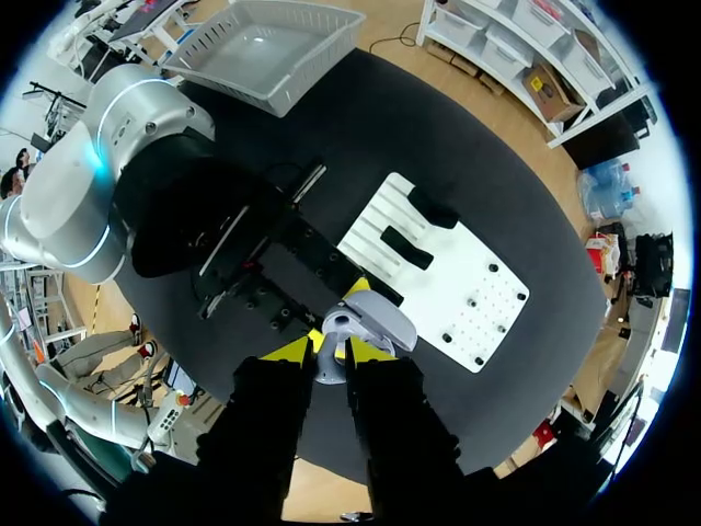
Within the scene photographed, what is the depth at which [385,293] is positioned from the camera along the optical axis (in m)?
0.266

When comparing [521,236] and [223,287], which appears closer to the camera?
[223,287]

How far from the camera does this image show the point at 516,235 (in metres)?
0.284

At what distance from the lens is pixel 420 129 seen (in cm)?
29.4

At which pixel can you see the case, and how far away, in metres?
(375,318), 0.116 metres

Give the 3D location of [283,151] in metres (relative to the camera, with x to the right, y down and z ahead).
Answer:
(-0.078, -0.151, 0.307)

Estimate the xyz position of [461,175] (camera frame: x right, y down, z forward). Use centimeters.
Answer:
(18.3, -11.7, 29.0)

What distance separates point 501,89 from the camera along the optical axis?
0.920 meters

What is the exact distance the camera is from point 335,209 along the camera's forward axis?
30.3cm

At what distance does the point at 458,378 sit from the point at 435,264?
19.3 centimetres

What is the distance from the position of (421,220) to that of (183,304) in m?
0.388

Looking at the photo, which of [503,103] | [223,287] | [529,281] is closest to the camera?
[223,287]

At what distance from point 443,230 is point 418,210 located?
49 mm

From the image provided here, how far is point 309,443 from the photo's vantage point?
31.1 centimetres

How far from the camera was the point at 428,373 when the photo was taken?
29.6 centimetres

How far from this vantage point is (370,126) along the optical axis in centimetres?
29.8

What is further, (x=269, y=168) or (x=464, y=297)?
(x=269, y=168)

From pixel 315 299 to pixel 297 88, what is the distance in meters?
0.306
